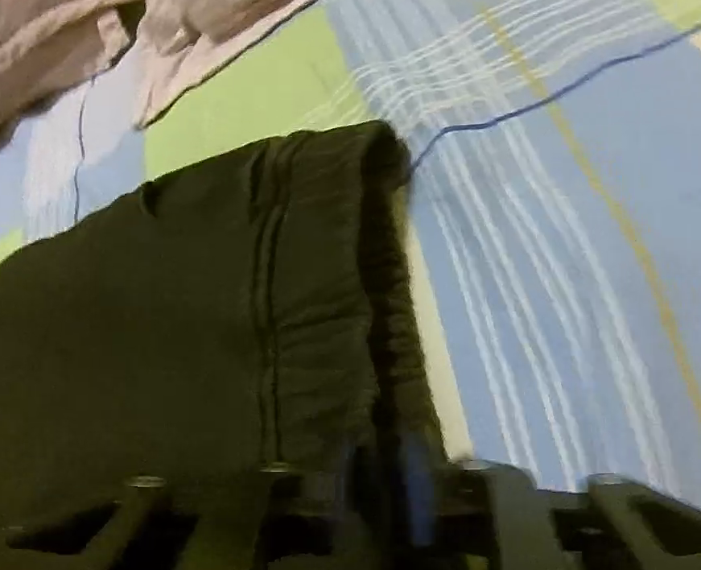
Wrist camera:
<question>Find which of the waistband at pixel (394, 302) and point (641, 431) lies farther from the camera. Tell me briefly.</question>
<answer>The waistband at pixel (394, 302) is further away.</answer>
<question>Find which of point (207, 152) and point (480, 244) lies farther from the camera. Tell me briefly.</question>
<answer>Point (207, 152) is further away.</answer>
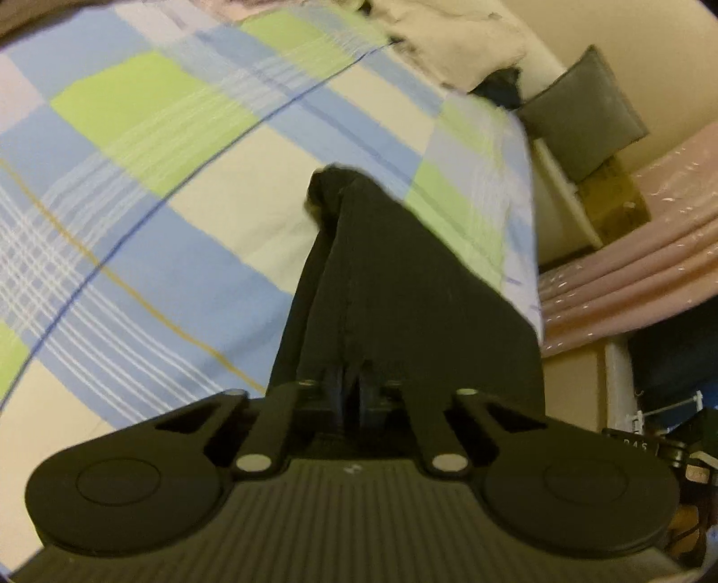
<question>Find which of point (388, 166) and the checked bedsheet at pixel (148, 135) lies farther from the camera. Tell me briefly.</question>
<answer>Point (388, 166) is further away.</answer>
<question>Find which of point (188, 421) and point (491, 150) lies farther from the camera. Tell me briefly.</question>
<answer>Point (491, 150) is further away.</answer>
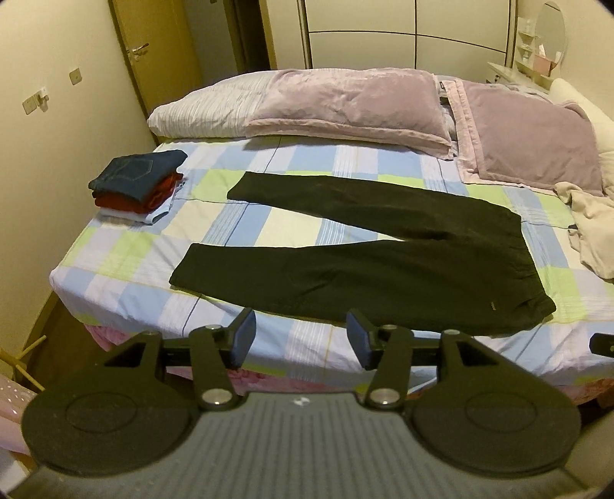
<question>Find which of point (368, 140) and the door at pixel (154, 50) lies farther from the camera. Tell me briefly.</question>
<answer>The door at pixel (154, 50) is further away.</answer>
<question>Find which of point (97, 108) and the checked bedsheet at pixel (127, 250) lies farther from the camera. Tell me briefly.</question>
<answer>Point (97, 108) is further away.</answer>
